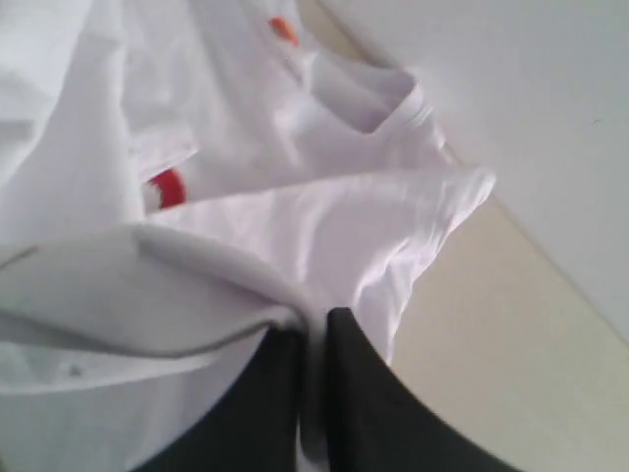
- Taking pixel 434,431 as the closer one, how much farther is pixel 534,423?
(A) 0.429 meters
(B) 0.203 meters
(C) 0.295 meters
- C
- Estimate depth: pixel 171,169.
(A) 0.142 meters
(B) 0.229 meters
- B
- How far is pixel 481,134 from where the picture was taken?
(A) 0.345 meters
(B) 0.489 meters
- A
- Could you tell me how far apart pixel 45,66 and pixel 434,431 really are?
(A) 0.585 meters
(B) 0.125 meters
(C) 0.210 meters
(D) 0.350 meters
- C
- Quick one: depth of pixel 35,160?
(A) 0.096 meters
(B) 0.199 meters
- B
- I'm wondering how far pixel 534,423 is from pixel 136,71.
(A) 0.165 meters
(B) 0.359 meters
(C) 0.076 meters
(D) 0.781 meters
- B
